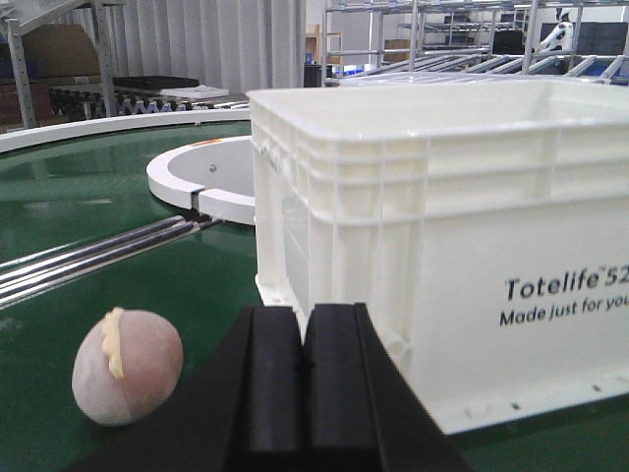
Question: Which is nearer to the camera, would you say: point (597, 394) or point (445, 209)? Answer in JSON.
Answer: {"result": "point (445, 209)"}

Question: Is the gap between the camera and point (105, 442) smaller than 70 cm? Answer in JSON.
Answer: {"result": true}

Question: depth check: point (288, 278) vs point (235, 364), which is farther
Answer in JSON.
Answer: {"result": "point (288, 278)"}

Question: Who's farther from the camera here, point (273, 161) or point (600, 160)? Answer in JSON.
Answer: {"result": "point (273, 161)"}

